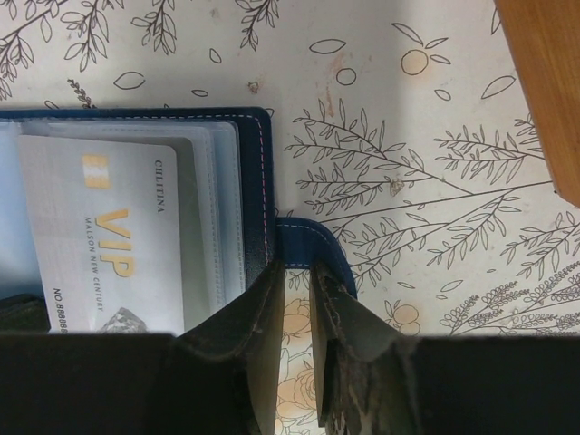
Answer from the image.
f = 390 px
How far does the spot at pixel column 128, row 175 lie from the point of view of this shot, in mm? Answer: 131 mm
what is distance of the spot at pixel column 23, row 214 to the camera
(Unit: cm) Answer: 14.4 cm
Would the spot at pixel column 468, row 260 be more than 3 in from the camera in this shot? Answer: yes
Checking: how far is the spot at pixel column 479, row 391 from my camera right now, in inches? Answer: 1.2 in
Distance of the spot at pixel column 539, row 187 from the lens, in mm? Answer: 140 mm
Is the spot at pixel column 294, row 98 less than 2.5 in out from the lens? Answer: no
